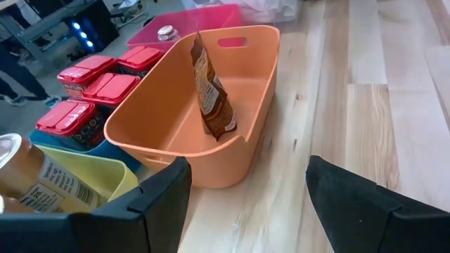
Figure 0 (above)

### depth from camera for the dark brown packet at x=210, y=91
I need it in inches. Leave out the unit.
10.0

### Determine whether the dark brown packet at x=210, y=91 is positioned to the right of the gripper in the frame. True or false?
false

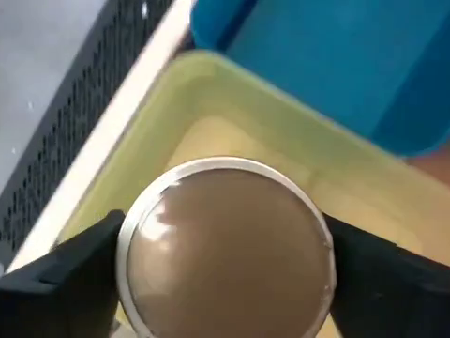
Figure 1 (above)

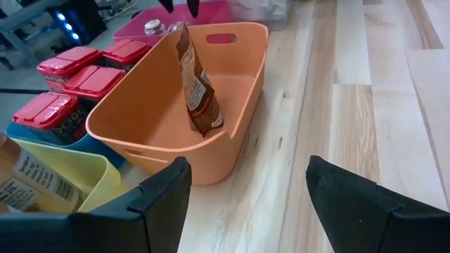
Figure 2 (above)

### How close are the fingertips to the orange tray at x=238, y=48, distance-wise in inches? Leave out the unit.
9.5

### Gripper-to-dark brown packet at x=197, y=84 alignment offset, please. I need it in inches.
left by 1.7; up by 0.6

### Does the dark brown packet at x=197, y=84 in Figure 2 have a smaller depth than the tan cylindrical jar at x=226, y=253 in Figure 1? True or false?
false

